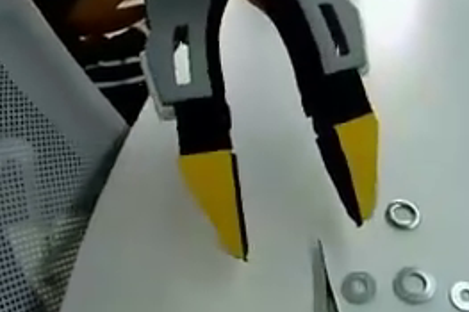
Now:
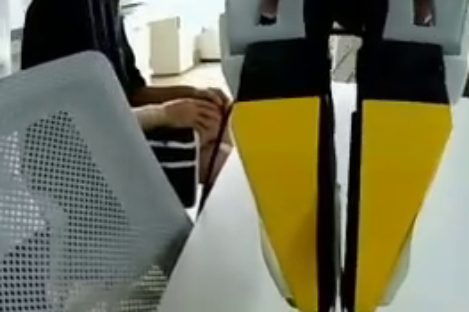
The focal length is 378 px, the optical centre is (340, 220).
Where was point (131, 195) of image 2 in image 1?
[64, 114]
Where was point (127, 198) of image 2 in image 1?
[61, 118]
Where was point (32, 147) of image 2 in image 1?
out of view
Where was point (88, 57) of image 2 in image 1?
out of view
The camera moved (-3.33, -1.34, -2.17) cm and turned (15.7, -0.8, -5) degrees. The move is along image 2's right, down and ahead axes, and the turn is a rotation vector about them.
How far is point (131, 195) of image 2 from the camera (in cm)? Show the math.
In image 1: (64, 114)
Lens distortion: too large to triangulate
Depth ~ 24.4 cm
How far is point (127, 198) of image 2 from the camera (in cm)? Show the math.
In image 1: (61, 118)
Lens distortion: too large to triangulate
Depth ~ 24.1 cm
